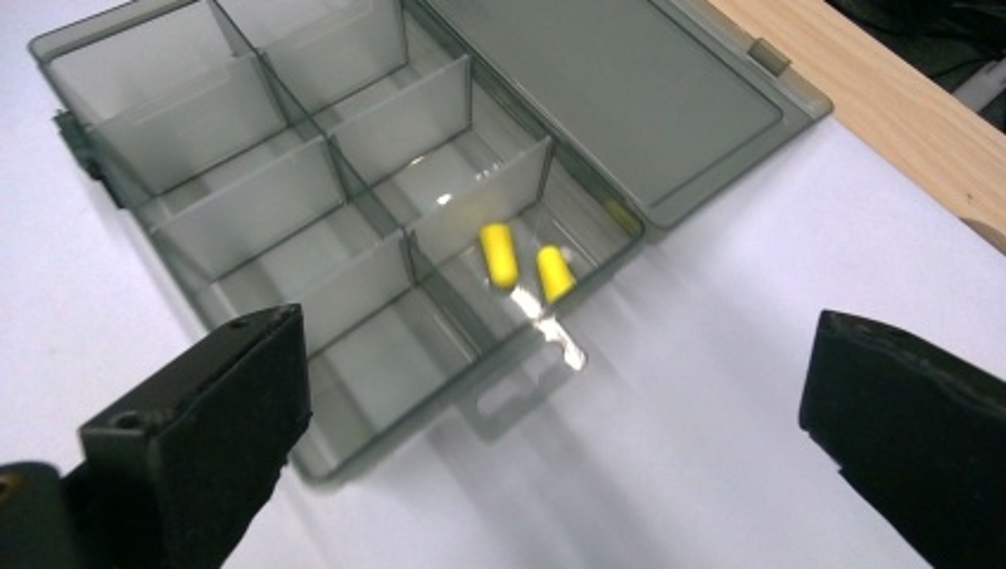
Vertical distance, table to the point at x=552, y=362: 3 centimeters
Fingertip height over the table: 9 centimeters
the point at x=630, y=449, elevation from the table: 0 centimeters
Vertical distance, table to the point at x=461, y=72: 4 centimeters
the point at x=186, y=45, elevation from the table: 2 centimeters
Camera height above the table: 19 centimeters
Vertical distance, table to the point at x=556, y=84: 0 centimeters
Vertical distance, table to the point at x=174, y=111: 4 centimeters
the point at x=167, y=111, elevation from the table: 4 centimeters
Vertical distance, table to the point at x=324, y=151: 4 centimeters
